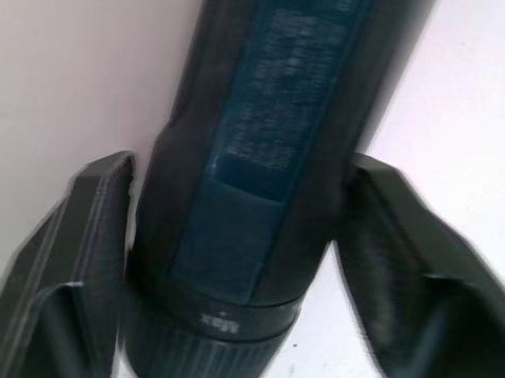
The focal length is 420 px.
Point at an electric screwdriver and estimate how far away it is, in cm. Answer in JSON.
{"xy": [297, 38], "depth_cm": 6.5}
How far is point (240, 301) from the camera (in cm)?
7.7
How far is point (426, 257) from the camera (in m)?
0.06
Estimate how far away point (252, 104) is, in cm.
6.9
